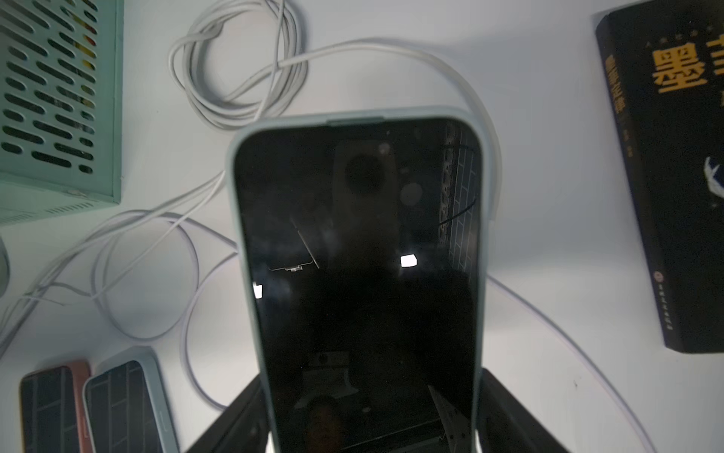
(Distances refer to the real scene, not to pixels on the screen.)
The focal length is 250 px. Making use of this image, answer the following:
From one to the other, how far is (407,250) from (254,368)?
19.8cm

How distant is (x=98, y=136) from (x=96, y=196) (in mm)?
55

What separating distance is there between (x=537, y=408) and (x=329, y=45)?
311mm

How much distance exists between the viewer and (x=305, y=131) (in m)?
0.066

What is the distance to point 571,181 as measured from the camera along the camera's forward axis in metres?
0.179

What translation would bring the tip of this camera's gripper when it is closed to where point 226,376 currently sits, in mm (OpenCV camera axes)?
(-118, 63, 120)

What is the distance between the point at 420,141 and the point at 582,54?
214mm

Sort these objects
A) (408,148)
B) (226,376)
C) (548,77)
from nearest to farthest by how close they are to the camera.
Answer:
(408,148)
(548,77)
(226,376)

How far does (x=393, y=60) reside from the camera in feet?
0.709

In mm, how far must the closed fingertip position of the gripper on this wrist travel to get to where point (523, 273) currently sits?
142

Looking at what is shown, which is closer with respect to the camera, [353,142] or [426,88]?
[353,142]

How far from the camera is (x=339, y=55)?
0.227 m

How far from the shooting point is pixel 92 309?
0.825 ft

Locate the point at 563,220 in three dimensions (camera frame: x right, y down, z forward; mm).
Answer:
(140, -8, 178)

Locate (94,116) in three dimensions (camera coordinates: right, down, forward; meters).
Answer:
(-0.260, -0.105, 0.245)

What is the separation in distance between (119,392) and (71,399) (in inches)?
2.20

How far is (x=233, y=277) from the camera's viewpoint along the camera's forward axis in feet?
0.736

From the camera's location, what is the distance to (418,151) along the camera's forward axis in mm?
69

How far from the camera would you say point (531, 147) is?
0.613 feet

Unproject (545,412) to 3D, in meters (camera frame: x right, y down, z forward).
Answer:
(0.122, 0.112, 0.169)

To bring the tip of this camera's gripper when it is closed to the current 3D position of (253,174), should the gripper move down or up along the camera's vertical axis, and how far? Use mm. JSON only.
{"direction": "up", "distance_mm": 65}

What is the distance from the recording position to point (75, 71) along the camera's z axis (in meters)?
0.236

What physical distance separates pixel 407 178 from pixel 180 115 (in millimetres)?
285

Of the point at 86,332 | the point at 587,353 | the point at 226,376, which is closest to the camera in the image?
the point at 587,353

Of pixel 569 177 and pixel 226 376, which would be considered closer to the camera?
pixel 569 177

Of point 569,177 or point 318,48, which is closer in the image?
point 569,177

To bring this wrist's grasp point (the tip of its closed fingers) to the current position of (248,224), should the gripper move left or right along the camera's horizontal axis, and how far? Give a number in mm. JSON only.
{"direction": "left", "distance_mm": 33}
